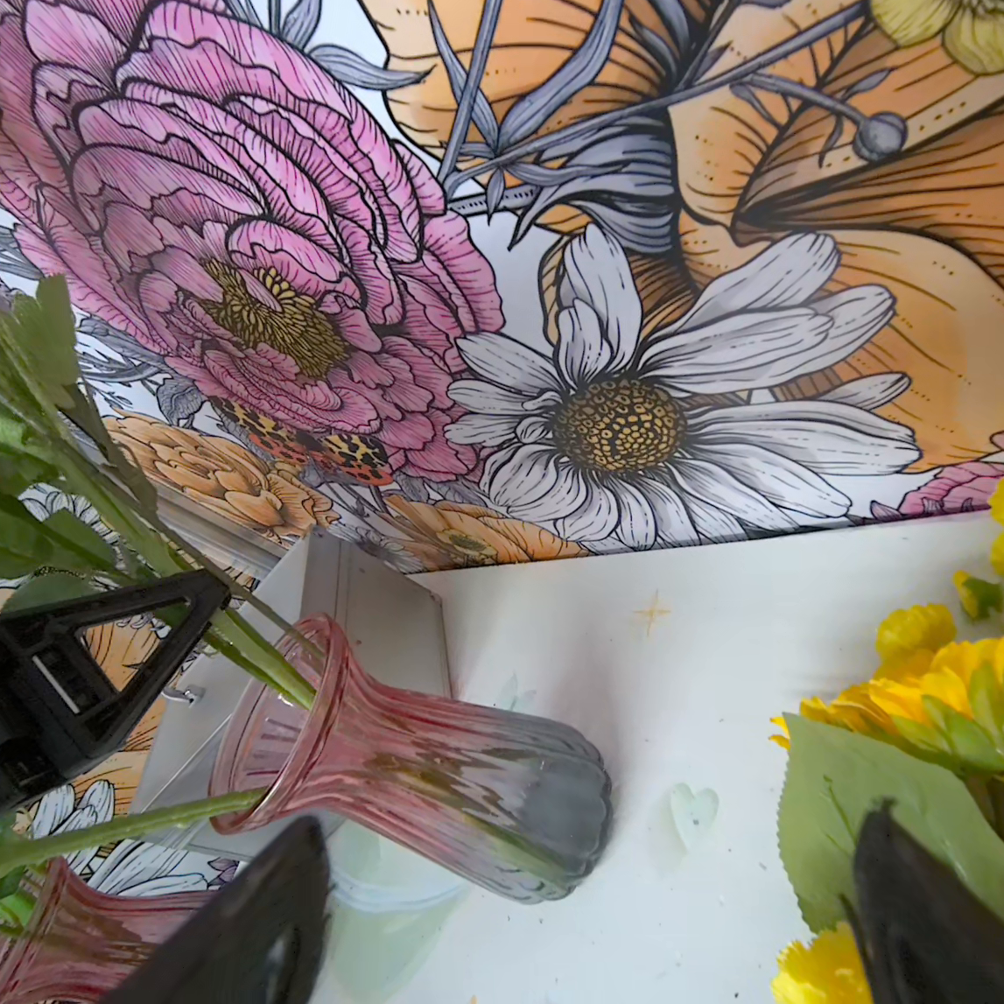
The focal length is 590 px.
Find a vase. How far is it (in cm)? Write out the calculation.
Position in the image: (483, 787)
Opposite edges: (234, 715), (610, 802)
Apparent span = √((610 − 234)² + (802 − 715)²) = 386 px
Physical span ≈ 22.6 cm
Depth = focal length × physical span / apparent span = 590 × 22.6 / 386 = 34.5 cm
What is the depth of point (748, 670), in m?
0.374
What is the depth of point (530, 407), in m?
0.378
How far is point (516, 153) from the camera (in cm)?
23.6
